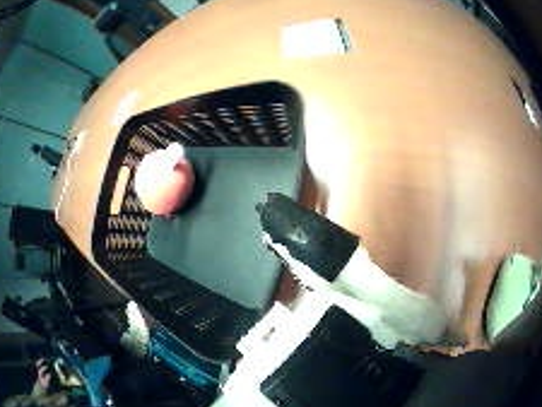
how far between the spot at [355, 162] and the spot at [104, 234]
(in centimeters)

around 48.3 cm

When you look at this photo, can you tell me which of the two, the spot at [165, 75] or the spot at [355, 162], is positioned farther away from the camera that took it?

the spot at [165, 75]

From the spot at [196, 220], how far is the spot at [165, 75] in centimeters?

around 60.1 cm

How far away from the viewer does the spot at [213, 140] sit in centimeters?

around 32.3 cm

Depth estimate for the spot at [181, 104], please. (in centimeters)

around 22.3 cm

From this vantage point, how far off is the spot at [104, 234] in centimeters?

around 26.6 cm

